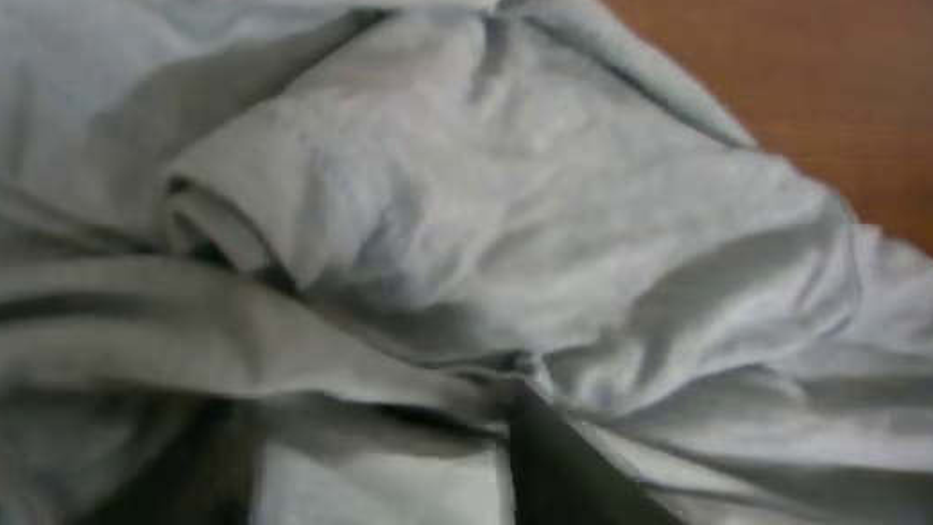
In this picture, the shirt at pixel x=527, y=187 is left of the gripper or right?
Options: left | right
right
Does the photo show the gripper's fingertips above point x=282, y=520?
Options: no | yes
yes
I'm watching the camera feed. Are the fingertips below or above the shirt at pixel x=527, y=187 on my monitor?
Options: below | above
below
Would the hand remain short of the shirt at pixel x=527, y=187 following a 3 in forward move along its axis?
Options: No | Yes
No
